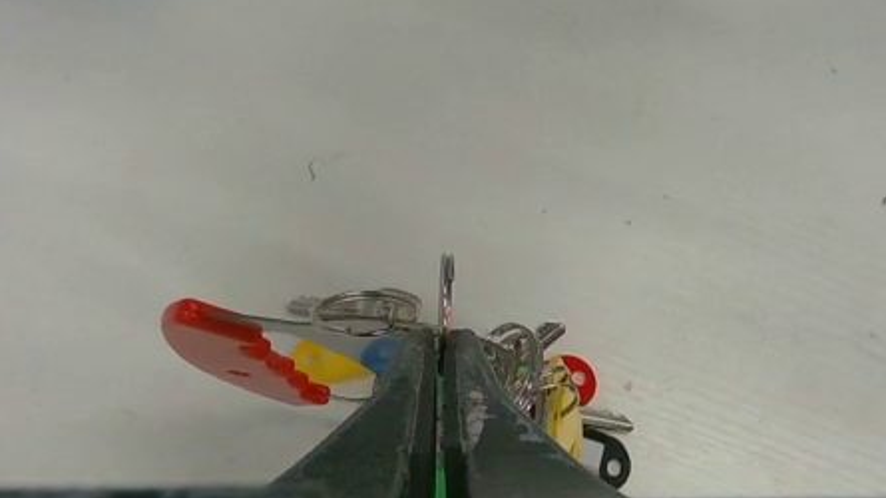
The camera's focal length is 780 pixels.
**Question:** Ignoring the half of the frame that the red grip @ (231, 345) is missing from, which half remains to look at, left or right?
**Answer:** left

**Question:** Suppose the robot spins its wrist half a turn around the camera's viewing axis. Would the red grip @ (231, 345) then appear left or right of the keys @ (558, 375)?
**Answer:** right

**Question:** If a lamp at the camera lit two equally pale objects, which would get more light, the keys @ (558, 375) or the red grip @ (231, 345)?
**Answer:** the red grip

